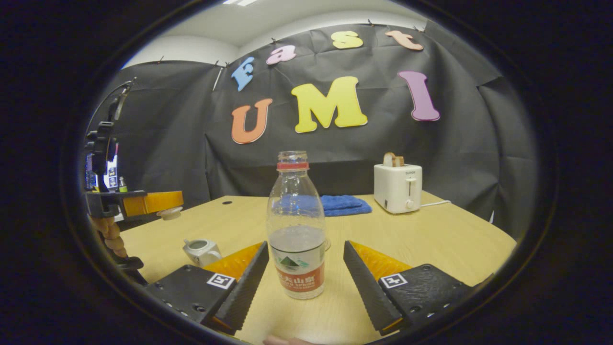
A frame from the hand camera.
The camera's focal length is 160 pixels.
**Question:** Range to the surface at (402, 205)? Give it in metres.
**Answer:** 0.416 m

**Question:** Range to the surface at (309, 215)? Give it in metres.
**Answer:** 0.142 m

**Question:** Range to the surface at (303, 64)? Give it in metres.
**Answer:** 0.747 m

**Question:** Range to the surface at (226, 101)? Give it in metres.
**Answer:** 1.054 m

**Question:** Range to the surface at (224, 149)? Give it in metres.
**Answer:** 1.017 m

